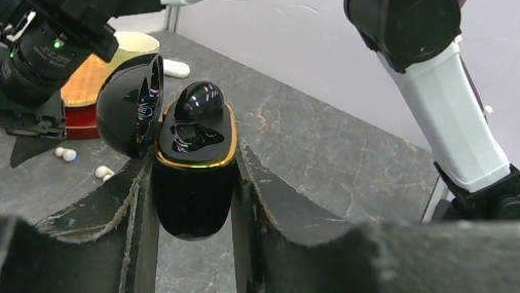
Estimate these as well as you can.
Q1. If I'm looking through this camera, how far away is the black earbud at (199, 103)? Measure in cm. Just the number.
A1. 12.6

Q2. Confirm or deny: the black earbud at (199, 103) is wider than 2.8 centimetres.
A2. No.

